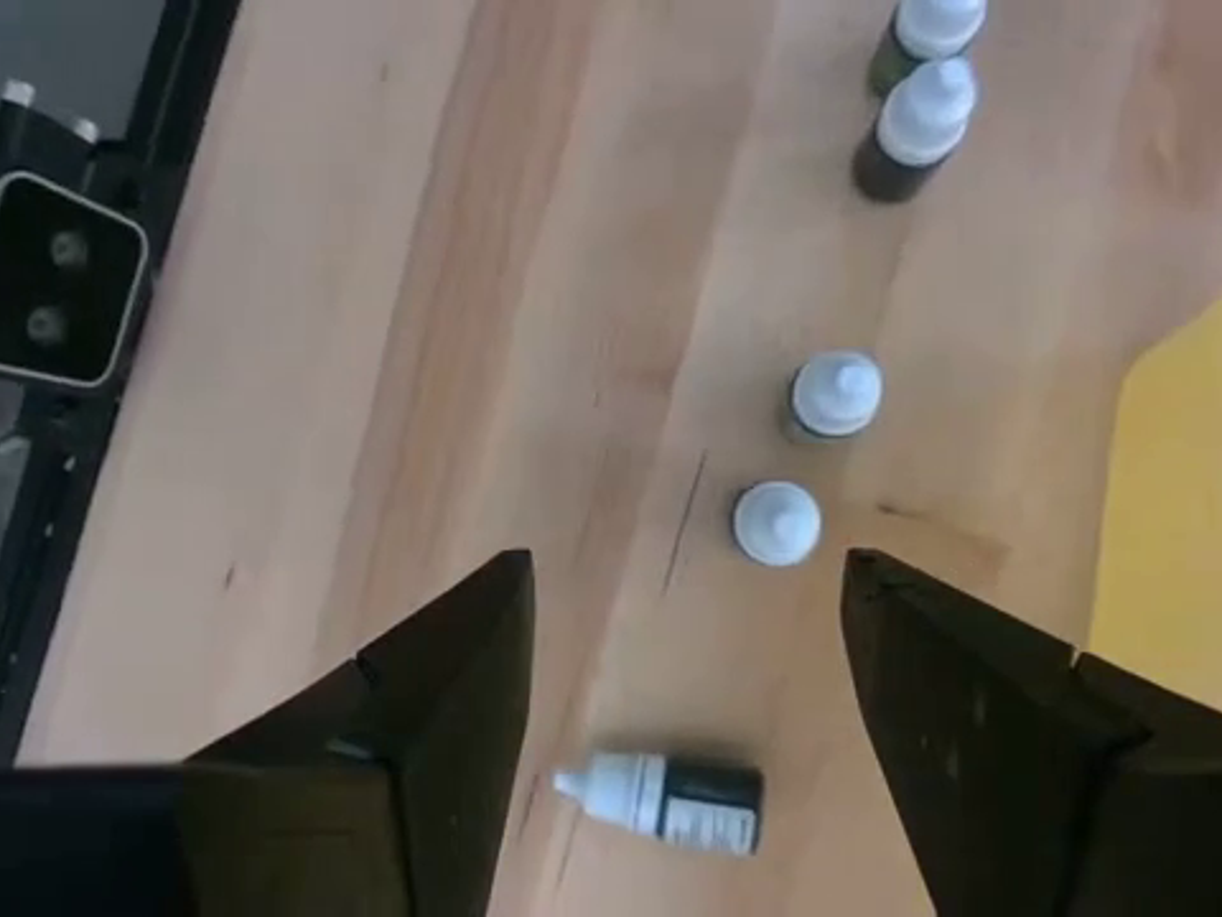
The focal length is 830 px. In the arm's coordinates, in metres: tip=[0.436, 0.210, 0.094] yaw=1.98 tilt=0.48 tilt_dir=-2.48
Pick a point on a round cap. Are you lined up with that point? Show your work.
Round cap: pixel (775, 518)
Where the gripper would land: (718, 566)
Error right in the picture ≈ 0.012 m
Error up in the picture ≈ 0.011 m
Picture right, in the arm's axes = (cos(yaw), sin(yaw)) = (cos(1.98), sin(1.98)) = (-0.398, 0.917)
Picture up, in the arm's axes = (-sin(yaw), cos(yaw)) = (-0.917, -0.398)
Move = error right * picture right + error up * picture up = 0.012 * (-0.398, 0.917) + 0.011 * (-0.917, -0.398) = (-0.015, 0.007) m
New position = tip + move = (0.436, 0.210) + (-0.015, 0.007) = (0.421, 0.217) m
Distance to move = sqrt((-0.015)^2 + 0.007^2) = 0.017 m
Lined up (within 0.02 m)? 0.017 < 0.02, so yes
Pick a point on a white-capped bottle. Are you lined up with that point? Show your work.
White-capped bottle: pixel (678, 801)
Where the gripper would land: (718, 566)
Error right in the picture ≈ -0.009 m
Error up in the picture ≈ -0.052 m
Picture right, in the arm's axes = (cos(yaw), sin(yaw)) = (cos(1.98), sin(1.98)) = (-0.398, 0.917)
Picture up, in the arm's axes = (-sin(yaw), cos(yaw)) = (-0.917, -0.398)
Move = error right * picture right + error up * picture up = -0.009 * (-0.398, 0.917) + (-0.052) * (-0.917, -0.398) = (0.051, 0.012) m
New position = tip + move = (0.436, 0.210) + (0.051, 0.012) = (0.487, 0.222) m
Distance to move = sqrt(0.051^2 + 0.012^2) = 0.052 m
Lined up (within 0.02 m)? 0.052 >= 0.02, so no
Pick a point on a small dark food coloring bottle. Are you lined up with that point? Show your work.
Small dark food coloring bottle: pixel (917, 136)
Where the gripper would land: (718, 566)
Error right in the picture ≈ 0.045 m
Error up in the picture ≈ 0.094 m
Picture right, in the arm's axes = (cos(yaw), sin(yaw)) = (cos(1.98), sin(1.98)) = (-0.398, 0.917)
Picture up, in the arm's axes = (-sin(yaw), cos(yaw)) = (-0.917, -0.398)
Move = error right * picture right + error up * picture up = 0.045 * (-0.398, 0.917) + 0.094 * (-0.917, -0.398) = (-0.104, 0.004) m
New position = tip + move = (0.436, 0.210) + (-0.104, 0.004) = (0.332, 0.214) m
Distance to move = sqrt((-0.104)^2 + 0.004^2) = 0.104 m
Lined up (within 0.02 m)? 0.104 >= 0.02, so no
